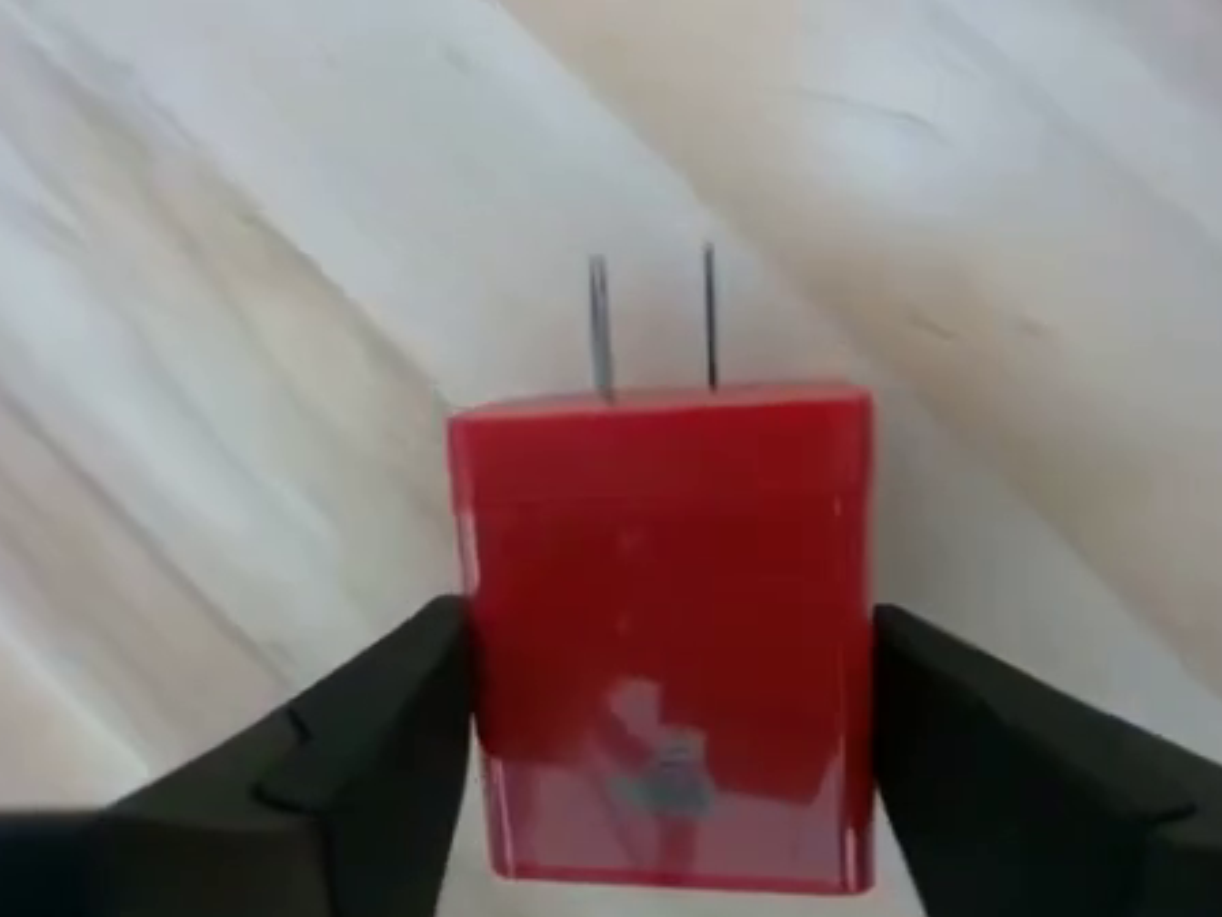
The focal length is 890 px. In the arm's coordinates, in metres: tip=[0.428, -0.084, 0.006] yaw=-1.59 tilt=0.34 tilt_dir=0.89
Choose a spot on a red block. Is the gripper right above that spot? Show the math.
Red block: pixel (664, 634)
Spot straight below the gripper: (668, 636)
Gap right in the picture ≈ 0.002 m
Gap up in the picture ≈ 0.005 m
Picture right, in the arm's axes = (cos(yaw), sin(yaw)) = (cos(-1.59), sin(-1.59)) = (-0.019, -1.000)
Picture up, in the arm's axes = (-sin(yaw), cos(yaw)) = (1.000, -0.019)
Move = gap right × picture right + gap up × picture up = 0.002 × (-0.019, -1.000) + 0.005 × (1.000, -0.019) = (0.005, -0.002) m
Goal = tip + move = (0.428, -0.084) + (0.005, -0.002) = (0.433, -0.086) m
Length of the move = √(0.005² + (-0.002)²) = 0.005 m
Lined up (within 0.02 m)? 0.005 < 0.02, so yes
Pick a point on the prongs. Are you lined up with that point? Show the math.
Prongs: pixel (601, 328)
Spot straight below the gripper: (668, 636)
Gap right in the picture ≈ -0.013 m
Gap up in the picture ≈ 0.038 m
Picture right, in the arm's axes = (cos(yaw), sin(yaw)) = (cos(-1.59), sin(-1.59)) = (-0.019, -1.000)
Picture up, in the arm's axes = (-sin(yaw), cos(yaw)) = (1.000, -0.019)
Move = gap right × picture right + gap up × picture up = -0.013 × (-0.019, -1.000) + 0.038 × (1.000, -0.019) = (0.038, 0.012) m
Goal = tip + move = (0.428, -0.084) + (0.038, 0.012) = (0.466, -0.072) m
Length of the move = √(0.038² + 0.012²) = 0.040 m
Lined up (within 0.02 m)? 0.040 ≥ 0.02, so no
